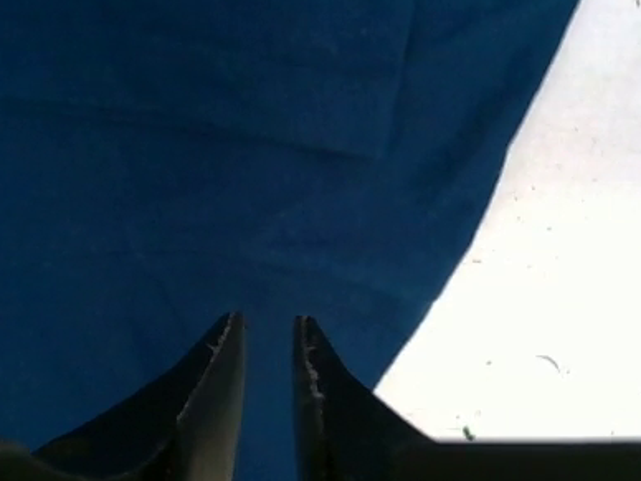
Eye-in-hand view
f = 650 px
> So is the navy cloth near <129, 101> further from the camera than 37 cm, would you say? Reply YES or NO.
NO
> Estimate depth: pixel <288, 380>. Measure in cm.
Approx. 25.0 cm
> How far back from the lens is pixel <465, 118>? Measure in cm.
Approx. 22.3 cm
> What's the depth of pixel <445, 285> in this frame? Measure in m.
Approx. 0.245 m
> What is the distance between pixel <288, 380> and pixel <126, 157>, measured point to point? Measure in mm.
Approx. 104 mm
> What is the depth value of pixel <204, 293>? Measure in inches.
Approx. 9.2 in
